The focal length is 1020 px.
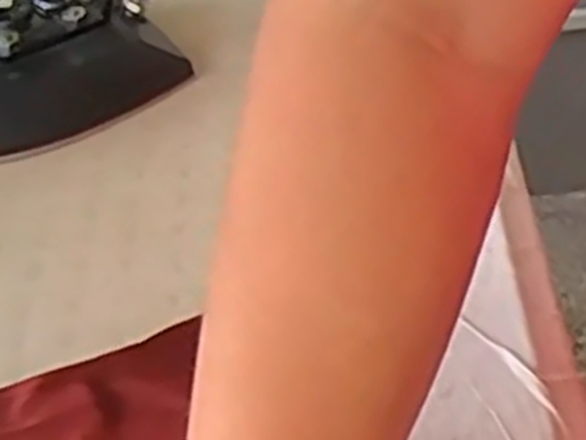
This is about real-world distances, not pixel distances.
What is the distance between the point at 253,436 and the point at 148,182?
0.864 feet

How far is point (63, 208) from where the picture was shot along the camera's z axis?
55.2cm

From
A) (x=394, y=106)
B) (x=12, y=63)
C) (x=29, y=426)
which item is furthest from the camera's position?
(x=12, y=63)

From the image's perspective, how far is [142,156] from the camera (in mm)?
571

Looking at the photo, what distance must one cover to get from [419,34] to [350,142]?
3.8cm

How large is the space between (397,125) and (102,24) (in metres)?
0.362

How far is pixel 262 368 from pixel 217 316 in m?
0.026

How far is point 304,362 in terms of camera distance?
12.21 inches

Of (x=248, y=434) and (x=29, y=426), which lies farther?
(x=29, y=426)

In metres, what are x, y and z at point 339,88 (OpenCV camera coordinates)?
(0.014, -0.039, 0.304)

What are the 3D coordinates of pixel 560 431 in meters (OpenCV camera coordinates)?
(0.111, 0.088, 0.430)

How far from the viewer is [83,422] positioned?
444mm

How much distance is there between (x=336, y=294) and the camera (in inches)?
12.20

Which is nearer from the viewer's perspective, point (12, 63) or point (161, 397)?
point (161, 397)

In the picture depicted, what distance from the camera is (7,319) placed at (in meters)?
0.498

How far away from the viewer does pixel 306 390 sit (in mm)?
311

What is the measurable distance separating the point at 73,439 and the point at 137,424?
0.094 ft

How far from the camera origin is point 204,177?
55.5 cm

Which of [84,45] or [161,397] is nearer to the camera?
[161,397]

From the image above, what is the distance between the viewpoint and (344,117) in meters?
0.306

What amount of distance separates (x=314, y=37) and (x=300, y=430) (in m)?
0.118

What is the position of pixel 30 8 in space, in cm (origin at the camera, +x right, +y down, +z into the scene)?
(-15.7, -12.6, 59.9)

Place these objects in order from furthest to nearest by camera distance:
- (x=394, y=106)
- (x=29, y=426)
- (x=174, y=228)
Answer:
(x=174, y=228), (x=29, y=426), (x=394, y=106)
